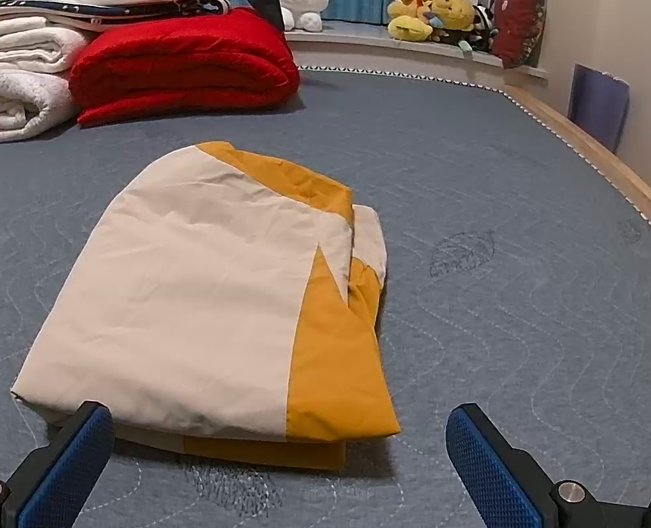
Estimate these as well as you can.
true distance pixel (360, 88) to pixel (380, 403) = 1.117 m
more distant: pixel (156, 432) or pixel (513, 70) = Pixel (513, 70)
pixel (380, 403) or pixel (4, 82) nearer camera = Pixel (380, 403)
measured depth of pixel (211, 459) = 0.282 m
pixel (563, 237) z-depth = 0.587 m
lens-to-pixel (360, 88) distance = 1.172 m
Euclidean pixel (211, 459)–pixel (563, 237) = 0.604 m
